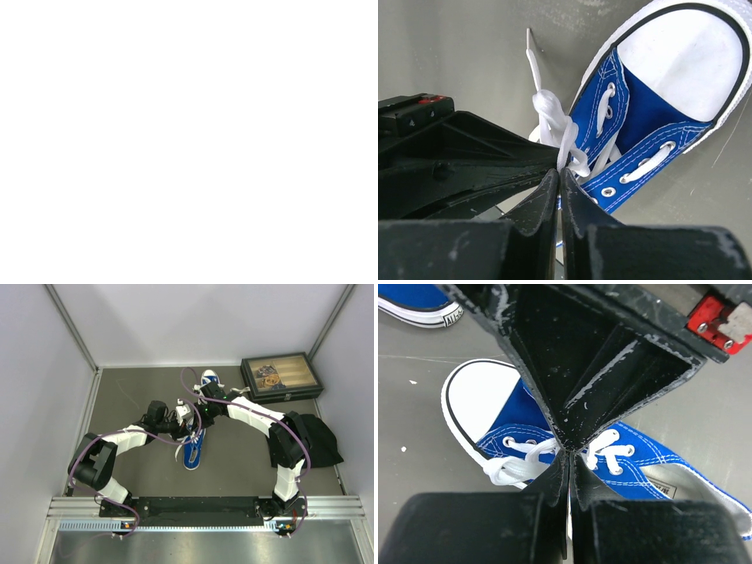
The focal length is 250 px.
**Question:** Depth estimate for point (427, 17), please.
**Answer:** Point (427, 17) has a depth from the camera of 11.8 inches.

**Question:** Guess how far point (700, 28) is from the lens.
**Answer:** The distance from the camera to point (700, 28) comes out to 4.7 inches.

**Question:** From the camera's point of view, is point (430, 29) or point (437, 185) farther away?
**Answer:** Between point (437, 185) and point (430, 29), the one lying at greater depth is point (430, 29).

**Question:** Camera-to-point (461, 201) range?
**Answer:** The distance from the camera to point (461, 201) comes out to 4.8 inches.

**Question:** How far away from the viewer does point (477, 150) sit?
**Answer:** The estimated depth of point (477, 150) from the camera is 5.7 inches.

